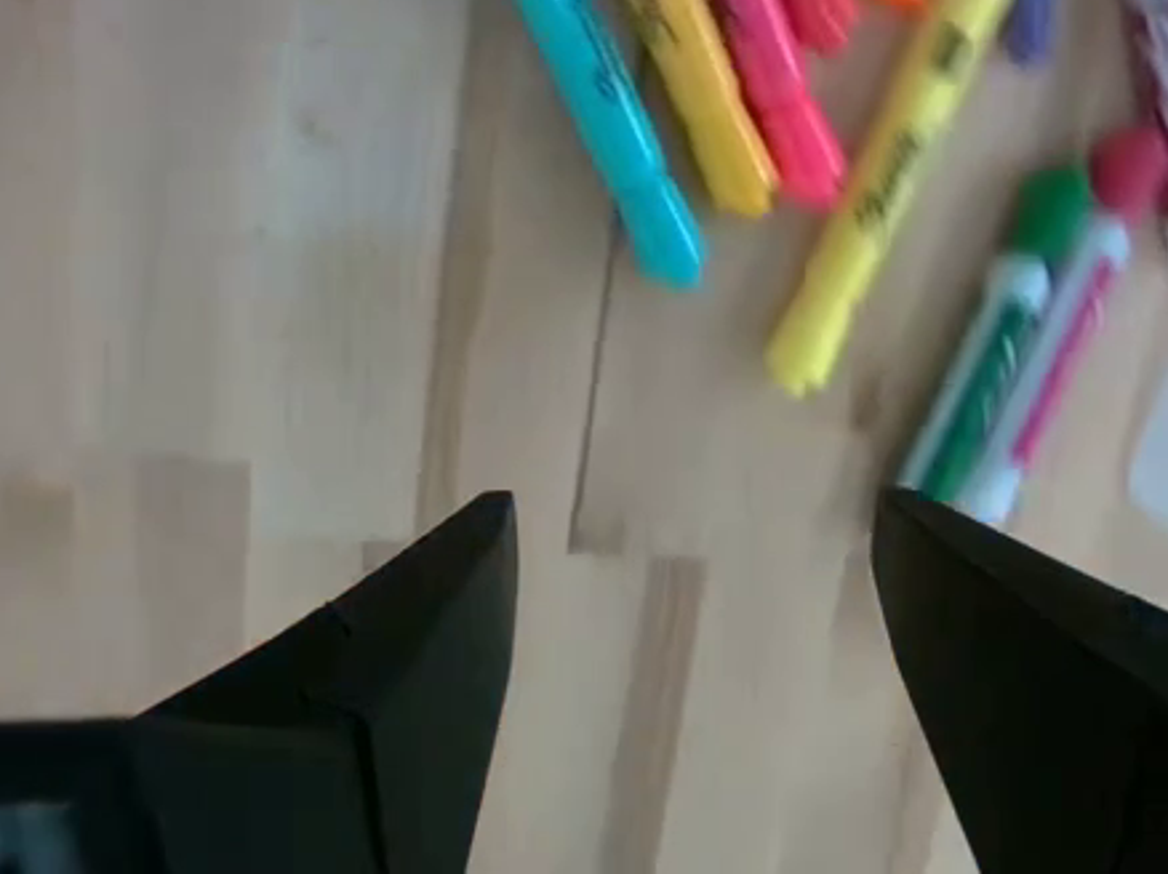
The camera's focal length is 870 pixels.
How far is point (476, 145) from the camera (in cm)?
21.8
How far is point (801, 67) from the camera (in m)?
0.216
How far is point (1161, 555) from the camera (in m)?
0.288
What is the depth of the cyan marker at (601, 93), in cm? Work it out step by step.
Physical size ~ 1.8 cm
Edge pixels: (565, 110), (633, 80)
Size in the image = sqrt((633 - 565)**2 + (110 - 80)**2) = 74 px
Distance from the camera = focal length * physical size / size in the image = 870 * 1.8 / 74 = 21.2 cm
